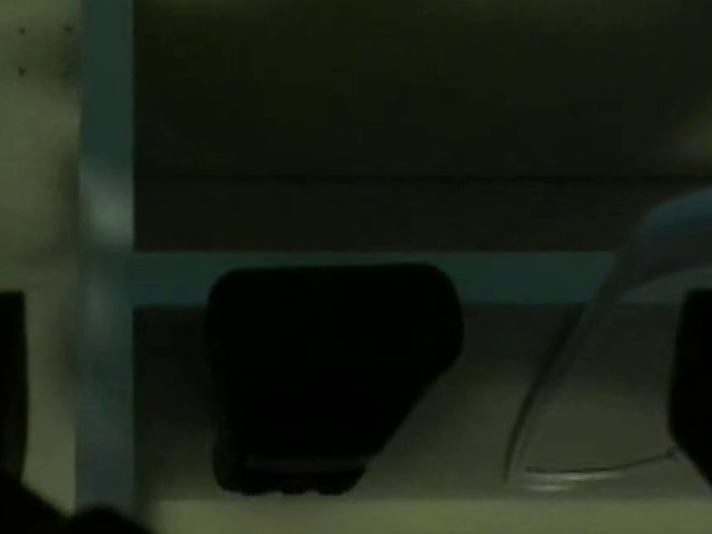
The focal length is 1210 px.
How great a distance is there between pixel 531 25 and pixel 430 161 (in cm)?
15.7

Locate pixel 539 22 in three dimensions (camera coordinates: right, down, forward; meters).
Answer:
(0.079, -0.108, 0.551)

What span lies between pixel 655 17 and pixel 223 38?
0.188m

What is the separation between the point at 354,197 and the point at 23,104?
19.8 centimetres

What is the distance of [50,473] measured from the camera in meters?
0.640

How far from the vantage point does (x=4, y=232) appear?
65.9 cm

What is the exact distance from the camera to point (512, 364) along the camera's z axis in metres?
0.343

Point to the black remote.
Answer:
(327,374)

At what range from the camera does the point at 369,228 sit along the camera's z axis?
2.343 ft

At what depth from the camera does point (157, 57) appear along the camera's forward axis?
1.786 ft

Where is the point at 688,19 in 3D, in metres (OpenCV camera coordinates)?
(0.142, -0.110, 0.560)

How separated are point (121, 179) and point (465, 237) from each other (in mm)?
458

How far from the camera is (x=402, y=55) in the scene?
1.869ft

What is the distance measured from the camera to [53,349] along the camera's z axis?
0.653 m

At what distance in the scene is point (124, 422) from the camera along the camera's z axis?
273 mm
